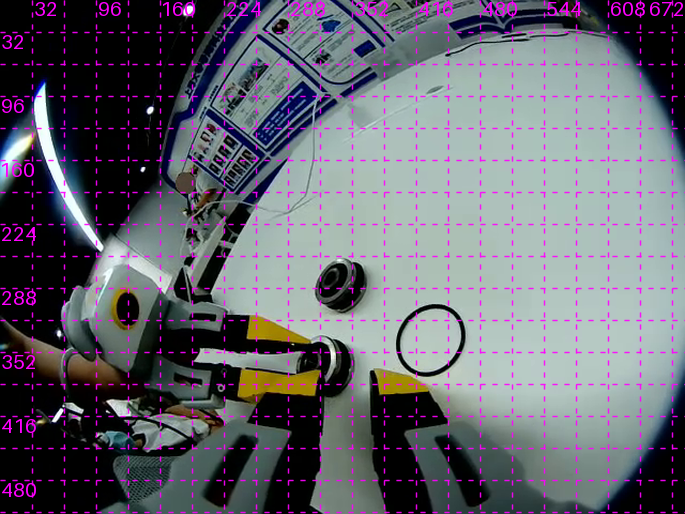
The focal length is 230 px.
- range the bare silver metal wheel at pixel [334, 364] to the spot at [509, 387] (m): 0.10
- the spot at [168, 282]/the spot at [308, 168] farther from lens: spot at [168, 282]
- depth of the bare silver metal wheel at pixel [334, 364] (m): 0.14
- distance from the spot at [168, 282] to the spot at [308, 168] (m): 4.21
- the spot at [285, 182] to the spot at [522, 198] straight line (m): 0.63
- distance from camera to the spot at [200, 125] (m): 2.15
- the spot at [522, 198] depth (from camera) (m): 0.12
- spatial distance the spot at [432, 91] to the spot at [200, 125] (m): 3.20
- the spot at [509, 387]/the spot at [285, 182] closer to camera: spot at [509, 387]
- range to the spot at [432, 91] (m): 0.33
